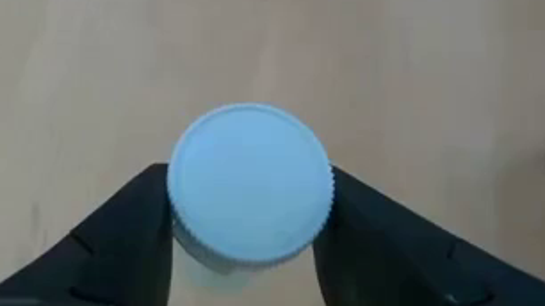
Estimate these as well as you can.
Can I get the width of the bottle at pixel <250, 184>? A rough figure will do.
Around 3 centimeters across.
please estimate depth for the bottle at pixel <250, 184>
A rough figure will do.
I'd say 9 centimeters.
